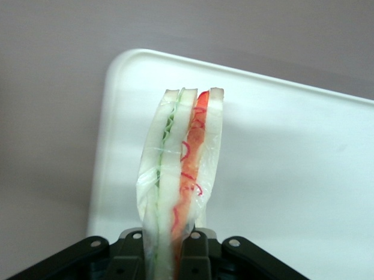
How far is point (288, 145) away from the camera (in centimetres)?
25.4

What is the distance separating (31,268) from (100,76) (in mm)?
193

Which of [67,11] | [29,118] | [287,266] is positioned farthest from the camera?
[29,118]

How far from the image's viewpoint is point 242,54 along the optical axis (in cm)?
23.8

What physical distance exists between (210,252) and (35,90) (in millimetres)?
243

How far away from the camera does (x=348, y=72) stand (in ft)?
0.79

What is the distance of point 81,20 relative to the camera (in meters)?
0.23

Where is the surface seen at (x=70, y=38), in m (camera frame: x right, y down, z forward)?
(-0.118, -0.102, 0.236)

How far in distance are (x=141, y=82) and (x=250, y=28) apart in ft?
0.40

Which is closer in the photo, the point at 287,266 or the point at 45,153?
the point at 287,266

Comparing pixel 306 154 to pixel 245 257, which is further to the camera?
pixel 306 154

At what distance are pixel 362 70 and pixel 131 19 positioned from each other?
0.796 feet

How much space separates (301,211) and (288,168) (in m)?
0.06

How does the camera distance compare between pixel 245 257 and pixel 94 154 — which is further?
pixel 94 154

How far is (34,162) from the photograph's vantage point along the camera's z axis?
26.2cm

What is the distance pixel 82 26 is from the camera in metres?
0.23

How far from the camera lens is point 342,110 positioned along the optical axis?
0.25 meters

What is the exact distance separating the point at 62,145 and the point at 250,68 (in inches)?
8.62

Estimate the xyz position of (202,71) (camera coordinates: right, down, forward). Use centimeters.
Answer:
(1.6, -7.1, 23.9)

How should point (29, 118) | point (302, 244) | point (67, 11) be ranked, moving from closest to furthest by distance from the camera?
point (67, 11) < point (29, 118) < point (302, 244)

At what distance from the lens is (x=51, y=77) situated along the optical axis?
0.800 feet

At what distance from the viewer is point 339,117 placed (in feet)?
0.81

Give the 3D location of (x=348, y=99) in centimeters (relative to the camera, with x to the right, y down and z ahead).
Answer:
(17.2, -4.3, 24.4)
